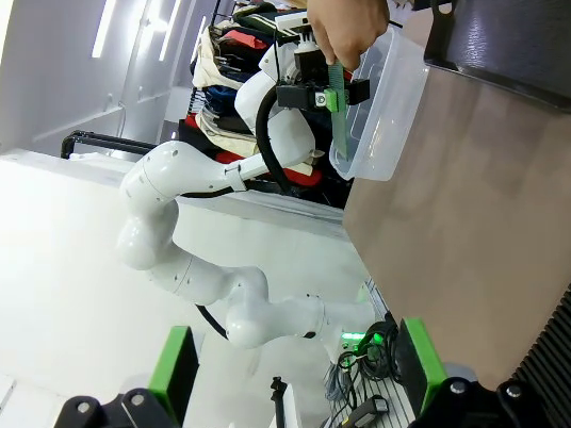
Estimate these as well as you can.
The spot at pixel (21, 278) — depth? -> Estimated at 2.037 m.
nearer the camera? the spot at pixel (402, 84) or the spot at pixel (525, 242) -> The spot at pixel (525, 242) is closer to the camera.
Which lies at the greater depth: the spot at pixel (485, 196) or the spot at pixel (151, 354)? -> Probably the spot at pixel (151, 354).
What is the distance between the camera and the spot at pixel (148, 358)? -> Depth: 2.252 m.
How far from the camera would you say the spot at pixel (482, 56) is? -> Somewhere near 0.499 m.
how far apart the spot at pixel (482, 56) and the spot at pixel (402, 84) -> I get 0.207 m.
